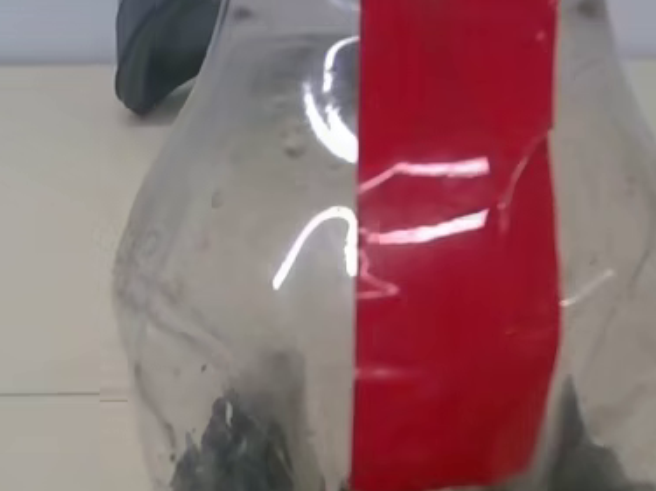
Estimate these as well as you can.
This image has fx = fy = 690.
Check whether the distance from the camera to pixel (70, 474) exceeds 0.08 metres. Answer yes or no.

Yes.

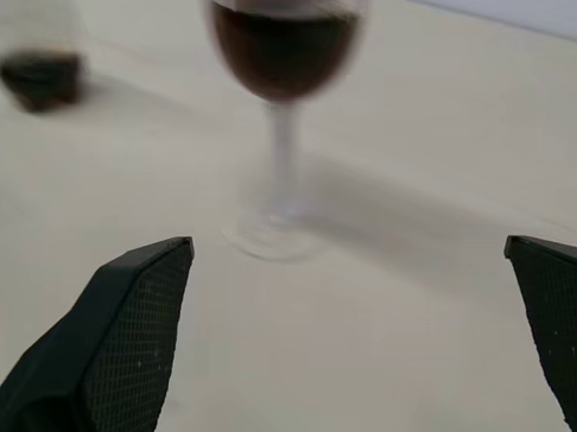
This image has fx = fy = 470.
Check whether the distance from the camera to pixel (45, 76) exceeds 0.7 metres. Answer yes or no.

No.

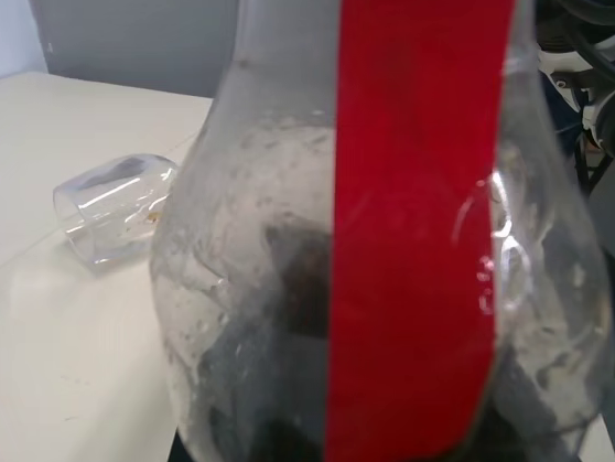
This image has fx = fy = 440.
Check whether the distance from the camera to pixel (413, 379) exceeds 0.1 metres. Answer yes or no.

No.

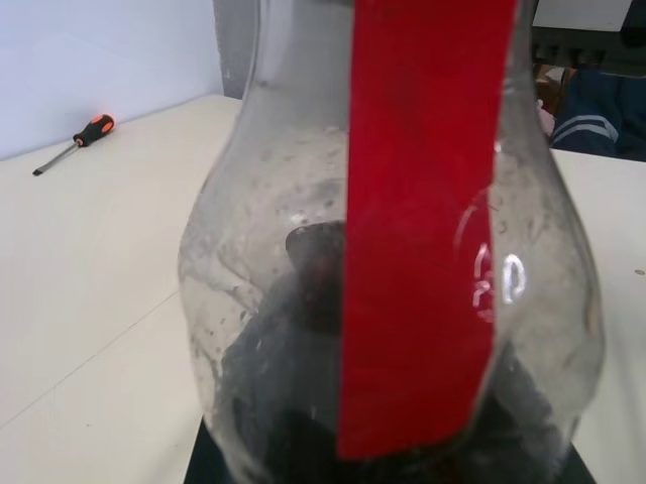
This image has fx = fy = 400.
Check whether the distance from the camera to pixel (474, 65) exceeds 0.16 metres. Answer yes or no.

No.

